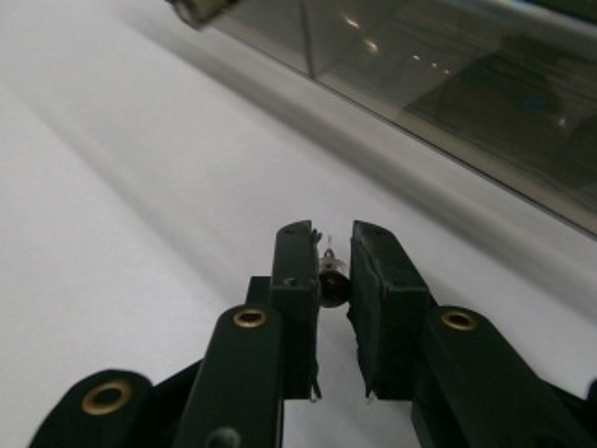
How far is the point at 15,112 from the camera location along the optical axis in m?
0.20

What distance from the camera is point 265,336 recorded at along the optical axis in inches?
2.54

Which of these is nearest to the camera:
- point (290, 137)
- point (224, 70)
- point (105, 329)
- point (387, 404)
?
point (387, 404)

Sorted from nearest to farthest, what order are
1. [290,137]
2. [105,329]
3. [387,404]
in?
[387,404], [105,329], [290,137]

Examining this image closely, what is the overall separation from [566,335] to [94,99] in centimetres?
21.7

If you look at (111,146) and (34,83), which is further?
(34,83)

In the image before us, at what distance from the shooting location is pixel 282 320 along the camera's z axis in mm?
69

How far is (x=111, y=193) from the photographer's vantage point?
6.55 inches

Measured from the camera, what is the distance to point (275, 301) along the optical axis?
0.239ft

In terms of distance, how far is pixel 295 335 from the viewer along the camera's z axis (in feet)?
0.24

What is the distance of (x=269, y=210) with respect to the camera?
154 mm

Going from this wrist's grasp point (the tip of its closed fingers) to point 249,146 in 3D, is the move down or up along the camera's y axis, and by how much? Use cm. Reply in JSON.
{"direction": "up", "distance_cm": 3.9}

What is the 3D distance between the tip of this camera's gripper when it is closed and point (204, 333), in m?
0.05

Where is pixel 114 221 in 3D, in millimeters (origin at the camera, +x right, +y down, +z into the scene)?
(-73, -1, 159)

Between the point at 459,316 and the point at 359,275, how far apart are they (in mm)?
23

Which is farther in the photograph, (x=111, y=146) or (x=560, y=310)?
(x=111, y=146)

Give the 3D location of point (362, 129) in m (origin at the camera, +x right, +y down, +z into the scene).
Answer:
(0.026, -0.039, 0.169)

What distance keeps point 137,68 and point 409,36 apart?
177 millimetres

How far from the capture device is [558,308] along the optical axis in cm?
12.6

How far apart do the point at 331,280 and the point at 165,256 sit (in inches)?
3.15

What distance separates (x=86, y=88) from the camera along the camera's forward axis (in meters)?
0.20

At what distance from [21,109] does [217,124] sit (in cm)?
10.6

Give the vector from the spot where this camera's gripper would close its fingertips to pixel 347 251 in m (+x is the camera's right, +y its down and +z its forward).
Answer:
(0.010, 0.003, 0.023)

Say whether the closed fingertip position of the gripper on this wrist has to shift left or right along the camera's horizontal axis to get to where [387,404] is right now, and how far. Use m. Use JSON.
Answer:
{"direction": "right", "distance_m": 0.019}

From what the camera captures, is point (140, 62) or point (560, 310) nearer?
point (560, 310)

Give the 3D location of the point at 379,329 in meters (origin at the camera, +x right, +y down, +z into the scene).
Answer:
(0.014, 0.019, 0.073)

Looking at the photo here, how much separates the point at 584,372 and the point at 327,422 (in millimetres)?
75
